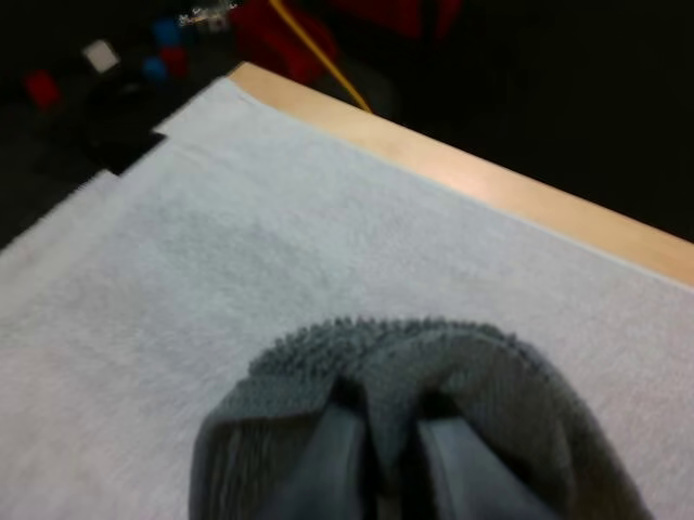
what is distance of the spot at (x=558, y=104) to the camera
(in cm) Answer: 110.6
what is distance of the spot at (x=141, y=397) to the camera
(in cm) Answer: 55.6
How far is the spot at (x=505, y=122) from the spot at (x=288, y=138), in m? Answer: 0.503
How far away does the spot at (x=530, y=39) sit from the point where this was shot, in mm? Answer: 1143
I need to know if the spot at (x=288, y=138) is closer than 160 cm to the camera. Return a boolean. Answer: true
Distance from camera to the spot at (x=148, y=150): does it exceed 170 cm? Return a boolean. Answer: false
